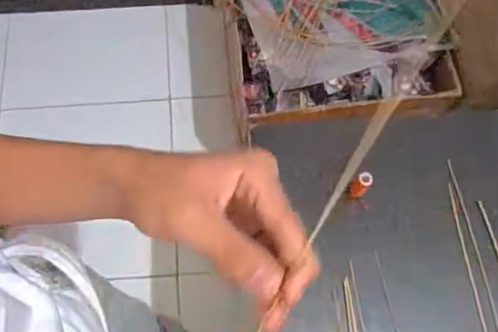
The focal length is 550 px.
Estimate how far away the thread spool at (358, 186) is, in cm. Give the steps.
Edge pixels: (370, 173), (349, 197)
Actual size ≈ 4.0 cm
Size in the image = √((370 - 349)² + (197 - 173)²) = 32 px
Depth = focal length × actual size / size in the image = 550 × 4.0 / 32 = 68.8 cm
